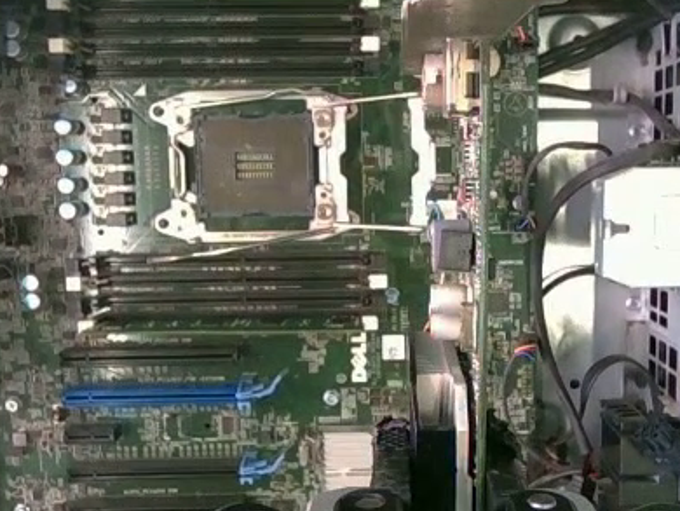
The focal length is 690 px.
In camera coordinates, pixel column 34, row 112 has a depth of 356 mm.
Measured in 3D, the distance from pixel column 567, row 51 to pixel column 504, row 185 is 78 mm.
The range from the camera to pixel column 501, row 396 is 356 mm.
